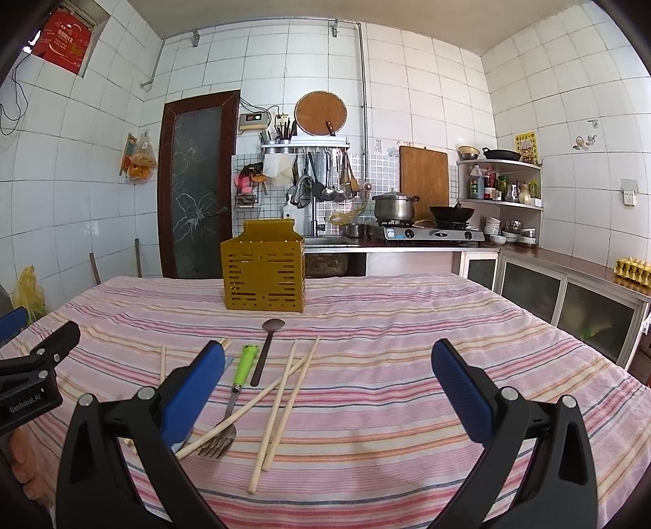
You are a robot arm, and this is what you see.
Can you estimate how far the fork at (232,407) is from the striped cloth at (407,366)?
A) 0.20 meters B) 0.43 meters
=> A
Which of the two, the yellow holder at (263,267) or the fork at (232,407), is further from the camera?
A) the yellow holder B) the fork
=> A
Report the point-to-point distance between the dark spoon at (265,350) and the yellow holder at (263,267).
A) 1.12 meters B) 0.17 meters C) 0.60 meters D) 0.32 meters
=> B
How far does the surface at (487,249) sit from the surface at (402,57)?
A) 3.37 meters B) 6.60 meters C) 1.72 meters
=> C
